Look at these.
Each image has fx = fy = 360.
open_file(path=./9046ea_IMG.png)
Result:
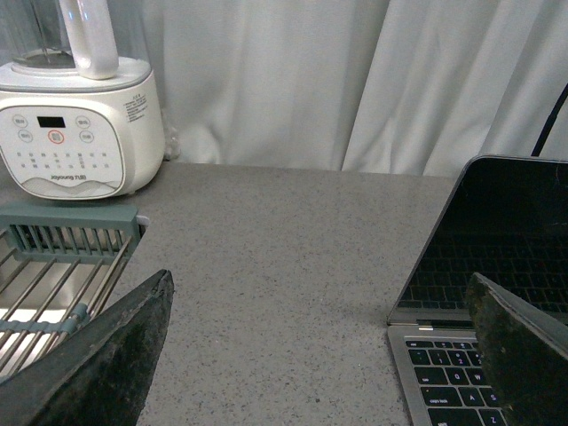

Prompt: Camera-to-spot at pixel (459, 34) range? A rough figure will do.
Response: about 22 in

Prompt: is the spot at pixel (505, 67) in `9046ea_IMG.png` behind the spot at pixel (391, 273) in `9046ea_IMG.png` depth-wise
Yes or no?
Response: yes

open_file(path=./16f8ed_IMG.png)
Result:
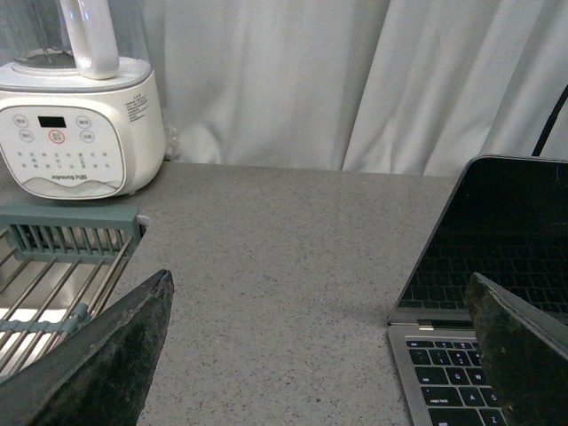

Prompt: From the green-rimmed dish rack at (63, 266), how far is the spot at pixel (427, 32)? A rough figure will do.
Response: about 26 in

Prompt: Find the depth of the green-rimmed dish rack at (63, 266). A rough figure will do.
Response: about 21 in

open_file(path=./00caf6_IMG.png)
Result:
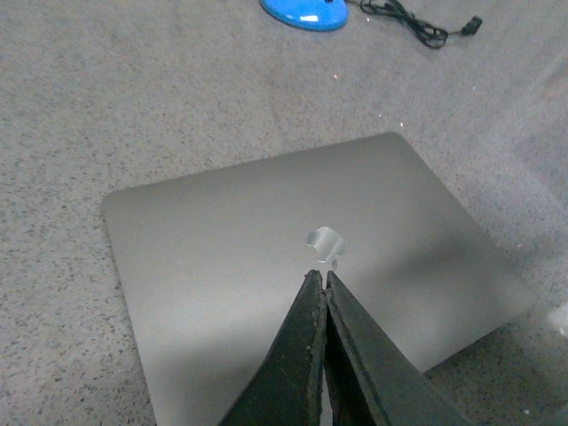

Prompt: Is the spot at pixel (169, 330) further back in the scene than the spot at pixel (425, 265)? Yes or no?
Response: no

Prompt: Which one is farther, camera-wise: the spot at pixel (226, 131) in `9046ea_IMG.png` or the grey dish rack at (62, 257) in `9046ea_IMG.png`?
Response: the spot at pixel (226, 131) in `9046ea_IMG.png`

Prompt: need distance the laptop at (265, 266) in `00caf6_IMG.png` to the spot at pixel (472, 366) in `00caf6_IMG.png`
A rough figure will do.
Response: about 7 in

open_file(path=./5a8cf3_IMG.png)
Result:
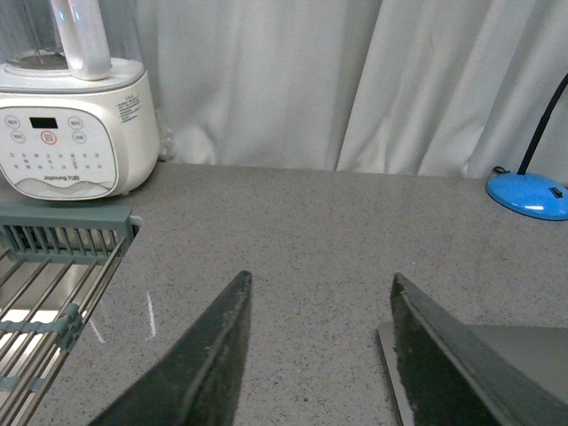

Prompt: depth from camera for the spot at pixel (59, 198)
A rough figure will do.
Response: about 20 in

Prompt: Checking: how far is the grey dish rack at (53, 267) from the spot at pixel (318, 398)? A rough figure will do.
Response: about 18 in

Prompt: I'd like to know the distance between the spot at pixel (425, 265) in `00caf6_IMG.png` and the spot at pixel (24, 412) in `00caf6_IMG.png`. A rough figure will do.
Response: about 11 in

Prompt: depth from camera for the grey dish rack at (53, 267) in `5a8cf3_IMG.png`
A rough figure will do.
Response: about 21 in

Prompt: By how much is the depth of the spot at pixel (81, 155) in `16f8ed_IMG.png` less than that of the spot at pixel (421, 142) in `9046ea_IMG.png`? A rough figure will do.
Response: 7 in

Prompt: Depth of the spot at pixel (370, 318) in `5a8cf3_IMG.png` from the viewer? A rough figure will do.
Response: about 15 in

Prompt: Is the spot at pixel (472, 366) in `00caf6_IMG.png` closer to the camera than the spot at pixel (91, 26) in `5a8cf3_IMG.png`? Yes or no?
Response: yes

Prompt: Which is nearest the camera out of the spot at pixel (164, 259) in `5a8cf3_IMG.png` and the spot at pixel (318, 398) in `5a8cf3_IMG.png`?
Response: the spot at pixel (318, 398) in `5a8cf3_IMG.png`

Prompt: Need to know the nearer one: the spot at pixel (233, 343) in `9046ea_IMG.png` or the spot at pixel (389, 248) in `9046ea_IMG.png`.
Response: the spot at pixel (233, 343) in `9046ea_IMG.png`

